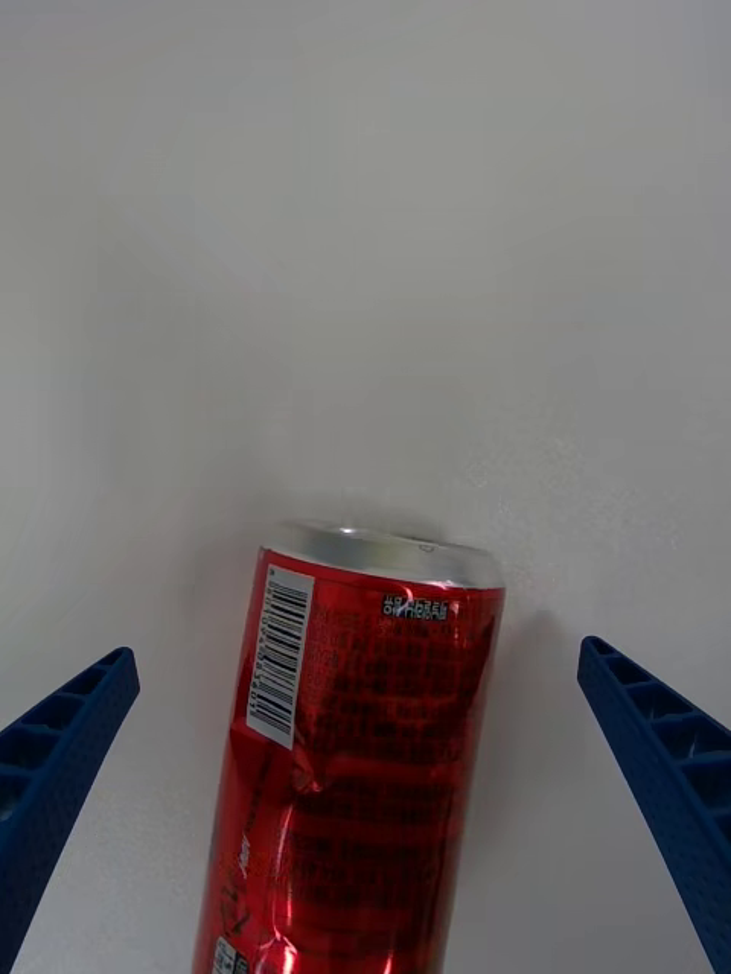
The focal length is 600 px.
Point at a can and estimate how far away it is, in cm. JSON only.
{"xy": [354, 761], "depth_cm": 10.7}
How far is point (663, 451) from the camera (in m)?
0.155
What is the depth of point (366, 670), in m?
0.106
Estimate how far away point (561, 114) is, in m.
0.160
